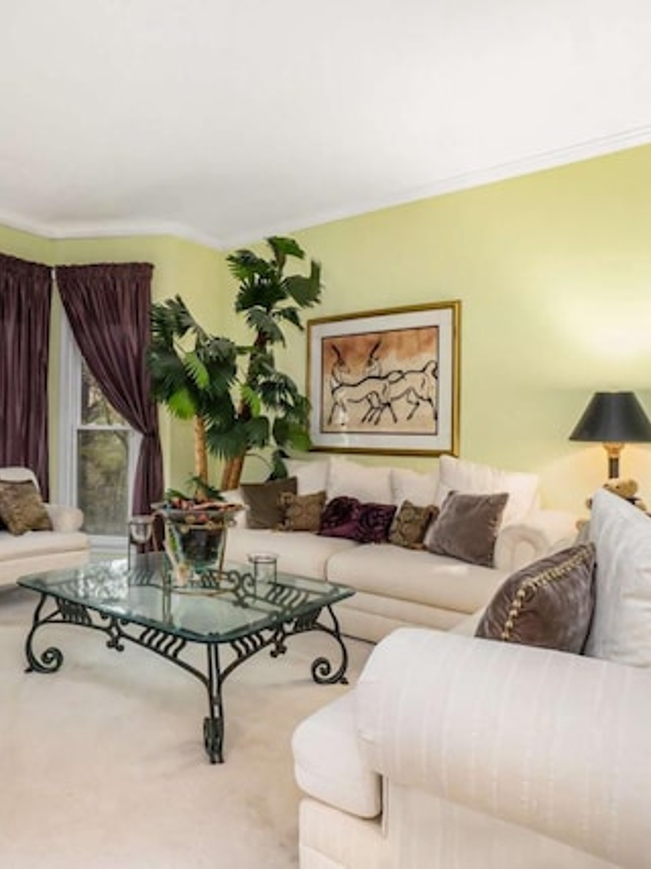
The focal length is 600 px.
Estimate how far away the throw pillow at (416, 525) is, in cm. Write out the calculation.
Edge pixels: (419, 505), (403, 547)
Actual span: about 25.4 cm
Span in pixels = sqrt((419 - 403)^2 + (547 - 505)^2) = 45 px
Distance = focal length * actual span / span in pixels = 600 * 25.4 / 45 = 338.7 cm
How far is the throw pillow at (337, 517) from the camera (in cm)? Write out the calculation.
Edge pixels: (343, 495), (335, 538)
Actual span: about 26.2 cm
Span in pixels = sqrt((343 - 335)^2 + (538 - 495)^2) = 44 px
Distance = focal length * actual span / span in pixels = 600 * 26.2 / 44 = 357.3 cm
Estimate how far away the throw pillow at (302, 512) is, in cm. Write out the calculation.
Edge pixels: (281, 505), (325, 505)
Actual span: about 27.9 cm
Span in pixels = 325 - 281 = 44 px
Distance = focal length * actual span / span in pixels = 600 * 27.9 / 44 = 380.5 cm
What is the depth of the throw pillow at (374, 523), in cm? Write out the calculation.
Edge pixels: (376, 503), (376, 543)
Actual span: about 23.4 cm
Span in pixels = 543 - 503 = 40 px
Distance = focal length * actual span / span in pixels = 600 * 23.4 / 40 = 351.0 cm
